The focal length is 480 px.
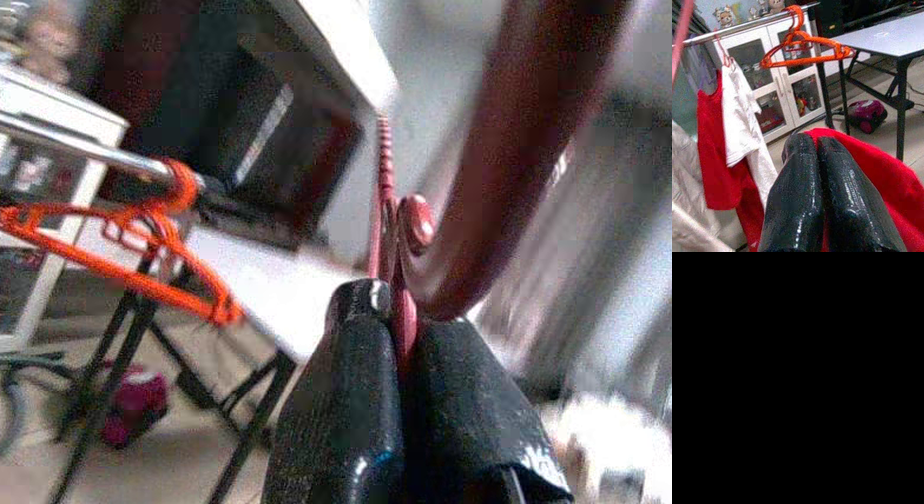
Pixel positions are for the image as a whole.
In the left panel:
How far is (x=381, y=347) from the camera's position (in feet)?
0.219

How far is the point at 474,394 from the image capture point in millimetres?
61

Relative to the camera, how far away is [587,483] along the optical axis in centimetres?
87.9

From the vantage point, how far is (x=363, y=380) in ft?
0.201

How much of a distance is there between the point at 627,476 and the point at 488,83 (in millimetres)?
1110

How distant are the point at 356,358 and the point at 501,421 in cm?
2.0

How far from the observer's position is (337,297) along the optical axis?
0.291ft

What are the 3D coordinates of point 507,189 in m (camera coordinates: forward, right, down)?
(0.054, 0.019, -0.007)

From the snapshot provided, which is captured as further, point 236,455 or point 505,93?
point 236,455

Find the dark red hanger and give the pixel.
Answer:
(400, 260)

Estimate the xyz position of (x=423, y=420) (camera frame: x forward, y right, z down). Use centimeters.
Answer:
(6.1, 1.1, 2.2)

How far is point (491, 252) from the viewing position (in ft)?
0.181

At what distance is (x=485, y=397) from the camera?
0.199 feet

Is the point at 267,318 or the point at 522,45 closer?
the point at 522,45

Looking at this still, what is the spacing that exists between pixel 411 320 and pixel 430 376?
0.013 meters

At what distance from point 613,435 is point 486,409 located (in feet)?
3.844

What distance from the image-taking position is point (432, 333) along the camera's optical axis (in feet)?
0.235
